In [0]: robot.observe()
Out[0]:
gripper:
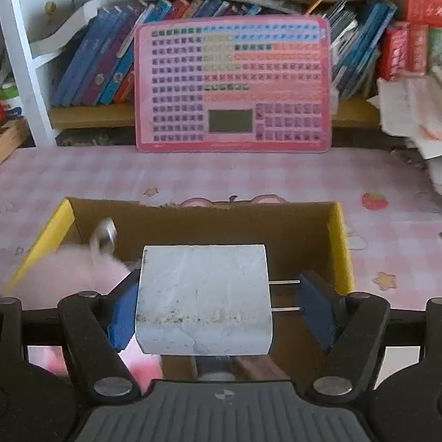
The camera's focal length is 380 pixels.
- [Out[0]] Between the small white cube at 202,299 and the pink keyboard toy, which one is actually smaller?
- the small white cube
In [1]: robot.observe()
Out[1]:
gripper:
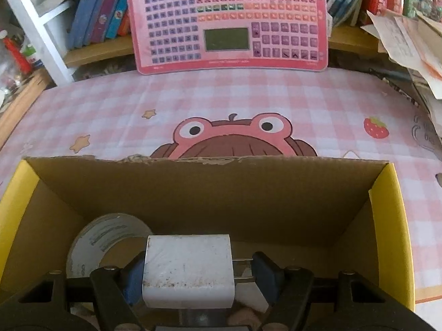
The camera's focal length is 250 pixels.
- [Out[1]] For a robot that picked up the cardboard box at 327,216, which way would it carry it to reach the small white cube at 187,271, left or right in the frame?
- left
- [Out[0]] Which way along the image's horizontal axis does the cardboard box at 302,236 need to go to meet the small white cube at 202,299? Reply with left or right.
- left
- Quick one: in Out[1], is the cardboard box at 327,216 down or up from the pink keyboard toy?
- down
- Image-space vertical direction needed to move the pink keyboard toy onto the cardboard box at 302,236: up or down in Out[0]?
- down
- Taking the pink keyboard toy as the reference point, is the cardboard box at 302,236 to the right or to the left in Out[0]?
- right
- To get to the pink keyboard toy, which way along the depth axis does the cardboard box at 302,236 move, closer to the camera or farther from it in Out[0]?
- farther
